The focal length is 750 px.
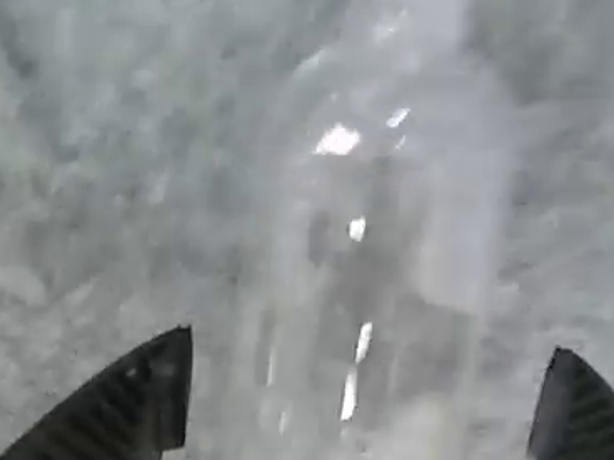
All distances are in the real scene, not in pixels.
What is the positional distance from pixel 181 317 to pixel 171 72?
4.7 cm

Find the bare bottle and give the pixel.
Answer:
(382,285)

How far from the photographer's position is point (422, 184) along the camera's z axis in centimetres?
14.9

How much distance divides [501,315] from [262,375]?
0.170 feet

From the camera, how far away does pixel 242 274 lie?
147mm

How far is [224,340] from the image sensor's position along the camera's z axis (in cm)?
14.9

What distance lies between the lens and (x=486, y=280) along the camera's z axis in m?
0.157

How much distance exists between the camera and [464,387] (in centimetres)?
16.3

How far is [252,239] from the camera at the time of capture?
0.145m

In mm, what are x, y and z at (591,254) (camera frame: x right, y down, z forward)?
(60, 5, 160)

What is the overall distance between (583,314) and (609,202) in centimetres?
2.5

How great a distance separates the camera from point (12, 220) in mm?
135

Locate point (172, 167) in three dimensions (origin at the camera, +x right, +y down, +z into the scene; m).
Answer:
(-0.025, -0.012, 0.138)

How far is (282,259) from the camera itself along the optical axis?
0.484ft
